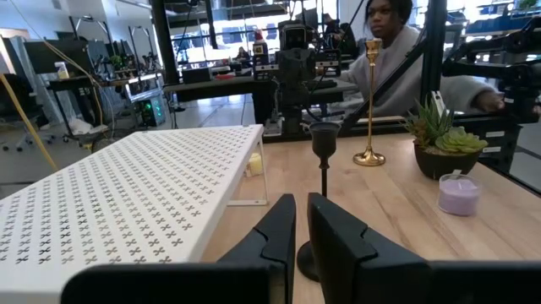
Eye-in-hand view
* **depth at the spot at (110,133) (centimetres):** 418.0
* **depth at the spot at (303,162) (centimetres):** 62.5
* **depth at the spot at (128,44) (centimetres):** 472.9
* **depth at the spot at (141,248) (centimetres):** 17.0
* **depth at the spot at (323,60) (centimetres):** 58.7
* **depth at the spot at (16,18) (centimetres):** 392.4
